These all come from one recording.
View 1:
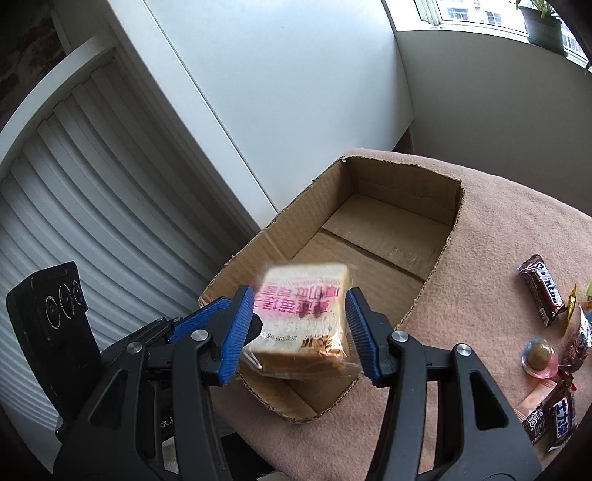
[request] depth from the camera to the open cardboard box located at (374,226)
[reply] approximately 263 millimeters
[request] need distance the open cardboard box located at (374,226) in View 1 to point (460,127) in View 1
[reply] approximately 589 millimeters
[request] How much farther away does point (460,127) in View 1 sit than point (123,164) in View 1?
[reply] approximately 259 millimeters
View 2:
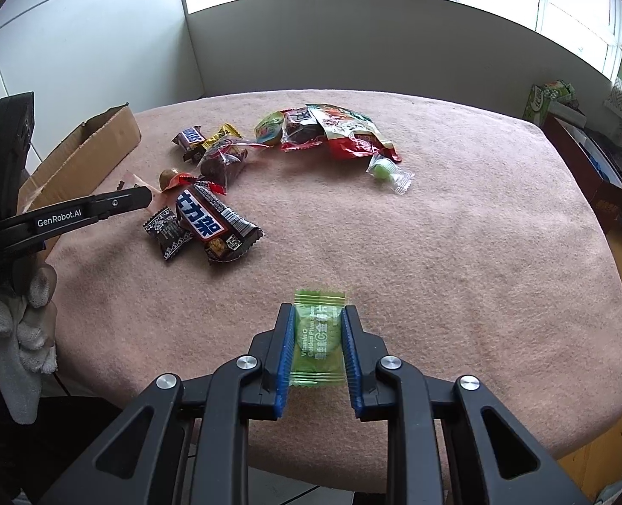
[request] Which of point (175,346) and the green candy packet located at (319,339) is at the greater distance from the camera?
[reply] point (175,346)
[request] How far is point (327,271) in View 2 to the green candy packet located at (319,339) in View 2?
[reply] approximately 55 millimeters
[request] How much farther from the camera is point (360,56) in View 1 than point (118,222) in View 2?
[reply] 162 millimeters
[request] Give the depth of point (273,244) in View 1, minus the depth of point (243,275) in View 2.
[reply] 97 millimeters
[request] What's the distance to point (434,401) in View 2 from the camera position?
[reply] approximately 63 millimeters
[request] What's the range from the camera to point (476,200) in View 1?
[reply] approximately 222 millimeters
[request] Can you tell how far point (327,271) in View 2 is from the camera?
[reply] approximately 158 millimeters
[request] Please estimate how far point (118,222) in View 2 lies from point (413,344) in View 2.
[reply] approximately 265 millimeters
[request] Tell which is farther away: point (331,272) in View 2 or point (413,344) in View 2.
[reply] point (331,272) in View 2
